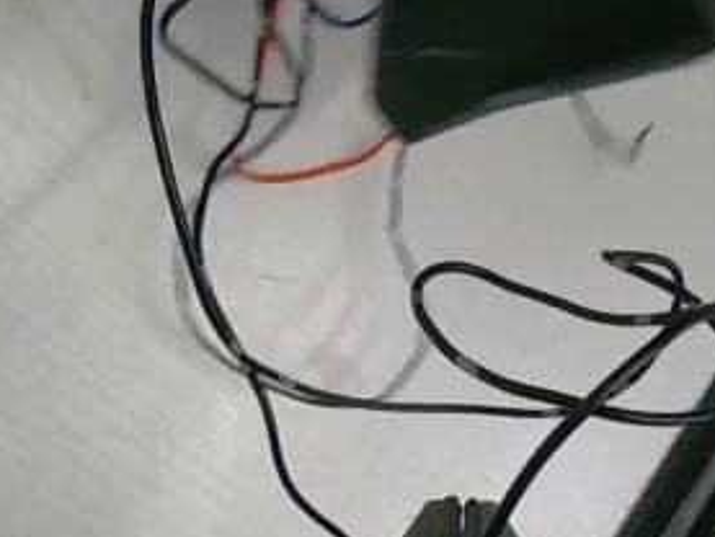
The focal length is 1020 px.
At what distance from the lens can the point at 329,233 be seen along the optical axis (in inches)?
10.44

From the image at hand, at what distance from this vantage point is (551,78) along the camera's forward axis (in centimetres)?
16.7

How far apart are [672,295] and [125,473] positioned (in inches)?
7.21

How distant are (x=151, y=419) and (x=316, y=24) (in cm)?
10.5

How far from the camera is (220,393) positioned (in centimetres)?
25.1

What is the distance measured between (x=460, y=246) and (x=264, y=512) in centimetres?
9.0

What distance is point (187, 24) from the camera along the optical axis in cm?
24.7

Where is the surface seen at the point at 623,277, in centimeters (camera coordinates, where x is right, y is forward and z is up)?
(8.4, 31.5, -0.3)

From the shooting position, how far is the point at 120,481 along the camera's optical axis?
0.239 metres

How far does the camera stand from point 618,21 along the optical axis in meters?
0.152

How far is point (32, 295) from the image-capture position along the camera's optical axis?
23.1 cm

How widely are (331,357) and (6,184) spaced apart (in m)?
0.087

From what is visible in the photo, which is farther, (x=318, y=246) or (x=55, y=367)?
(x=318, y=246)

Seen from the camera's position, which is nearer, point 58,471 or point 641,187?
point 58,471

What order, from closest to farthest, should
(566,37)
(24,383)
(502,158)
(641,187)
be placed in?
1. (566,37)
2. (24,383)
3. (502,158)
4. (641,187)

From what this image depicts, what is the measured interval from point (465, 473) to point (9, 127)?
0.148 metres

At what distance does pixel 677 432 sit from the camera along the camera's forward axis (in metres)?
0.330

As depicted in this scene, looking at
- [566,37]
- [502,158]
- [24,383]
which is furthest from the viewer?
[502,158]

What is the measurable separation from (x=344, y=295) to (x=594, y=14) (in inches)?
5.03

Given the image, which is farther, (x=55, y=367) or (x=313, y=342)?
(x=313, y=342)

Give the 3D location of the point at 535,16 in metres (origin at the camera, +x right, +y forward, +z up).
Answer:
(0.028, 0.162, 0.039)

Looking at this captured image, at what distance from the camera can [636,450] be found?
12.58 inches

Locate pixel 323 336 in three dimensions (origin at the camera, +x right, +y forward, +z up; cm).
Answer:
(-0.8, 26.5, -1.8)
